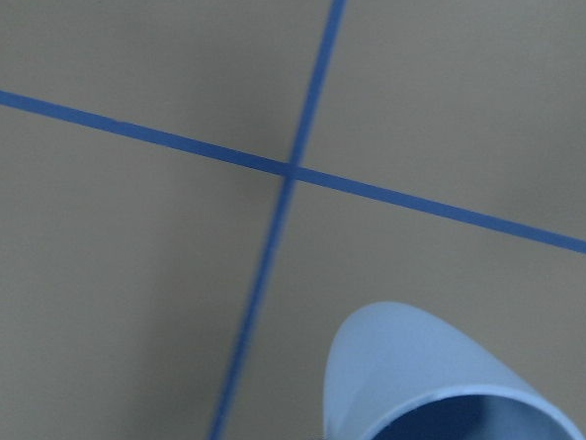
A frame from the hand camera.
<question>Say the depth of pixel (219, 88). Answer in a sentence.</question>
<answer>The distance from the camera to pixel (219, 88) is 13.2 inches.</answer>
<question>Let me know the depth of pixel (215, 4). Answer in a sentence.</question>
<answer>Along the camera's viewing axis, pixel (215, 4) is 12.9 inches out.</answer>
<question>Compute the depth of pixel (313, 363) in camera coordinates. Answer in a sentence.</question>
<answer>The depth of pixel (313, 363) is 14.6 inches.</answer>
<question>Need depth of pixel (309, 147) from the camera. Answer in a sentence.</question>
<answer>The distance from the camera to pixel (309, 147) comes out to 13.6 inches.</answer>
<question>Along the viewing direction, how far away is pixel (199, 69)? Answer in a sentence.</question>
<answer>In this image, the depth of pixel (199, 69) is roughly 13.1 inches.</answer>
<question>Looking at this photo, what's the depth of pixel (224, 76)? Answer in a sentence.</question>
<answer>Measured from the camera, pixel (224, 76) is 13.2 inches away.</answer>
